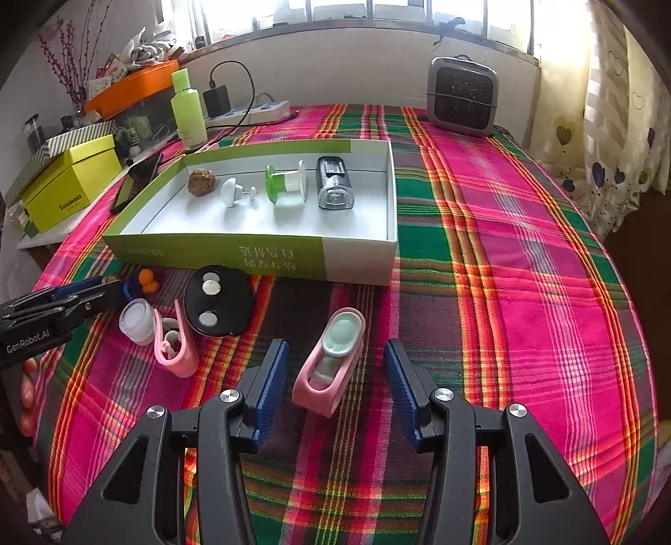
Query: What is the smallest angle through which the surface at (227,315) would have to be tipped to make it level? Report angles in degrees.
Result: 36°
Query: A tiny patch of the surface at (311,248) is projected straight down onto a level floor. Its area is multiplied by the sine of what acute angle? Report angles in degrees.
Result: 1°
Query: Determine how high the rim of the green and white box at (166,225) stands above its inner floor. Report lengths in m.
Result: 0.04 meters
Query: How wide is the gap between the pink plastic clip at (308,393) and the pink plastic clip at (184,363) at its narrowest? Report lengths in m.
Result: 0.06 meters
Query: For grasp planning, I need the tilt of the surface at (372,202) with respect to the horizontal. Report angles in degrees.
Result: 1°
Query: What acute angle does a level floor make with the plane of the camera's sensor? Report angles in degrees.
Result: 41°
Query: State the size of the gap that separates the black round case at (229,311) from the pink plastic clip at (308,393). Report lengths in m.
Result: 0.05 meters
